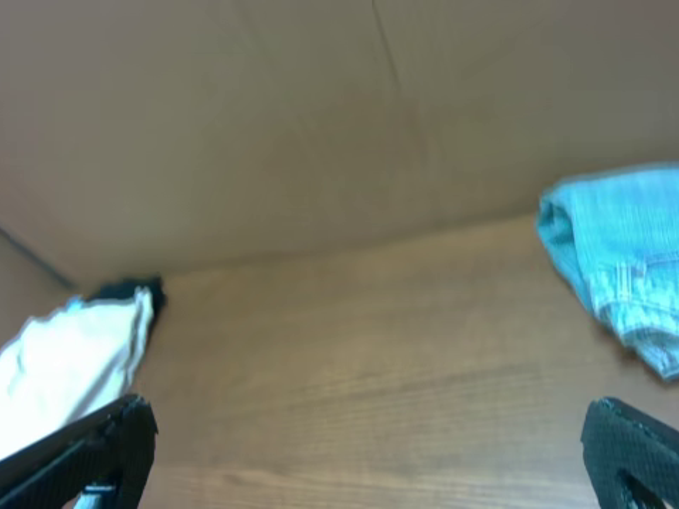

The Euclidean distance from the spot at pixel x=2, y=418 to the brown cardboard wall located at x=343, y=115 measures 65.0 cm.
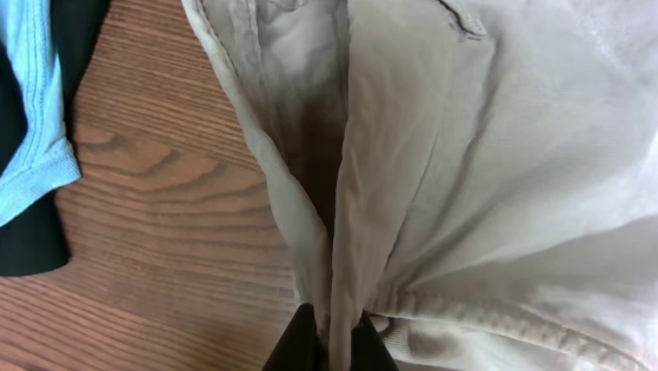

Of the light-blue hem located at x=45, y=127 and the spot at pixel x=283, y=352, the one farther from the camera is the light-blue hem located at x=45, y=127.
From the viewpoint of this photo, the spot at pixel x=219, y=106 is 21.6 cm away.
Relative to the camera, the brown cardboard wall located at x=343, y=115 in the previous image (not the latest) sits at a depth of 58.7 cm.
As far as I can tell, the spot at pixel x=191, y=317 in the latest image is 25.1 cm from the camera.
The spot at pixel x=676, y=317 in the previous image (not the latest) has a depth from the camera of 39.0 cm.
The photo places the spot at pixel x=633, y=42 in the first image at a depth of 45.7 cm.
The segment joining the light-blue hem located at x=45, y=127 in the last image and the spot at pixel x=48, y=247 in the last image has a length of 8.2 cm.
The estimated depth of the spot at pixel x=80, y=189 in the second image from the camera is 24.7 cm.
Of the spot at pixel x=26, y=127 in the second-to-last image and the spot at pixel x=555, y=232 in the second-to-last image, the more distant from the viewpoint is the spot at pixel x=26, y=127 in the second-to-last image.
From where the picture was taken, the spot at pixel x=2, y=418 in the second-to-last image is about 68.8 cm away.
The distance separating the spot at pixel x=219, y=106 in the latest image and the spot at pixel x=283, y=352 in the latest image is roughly 17.4 cm.
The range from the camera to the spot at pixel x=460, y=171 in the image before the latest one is 61.4 cm.
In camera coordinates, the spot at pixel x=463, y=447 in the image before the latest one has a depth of 42.5 cm.
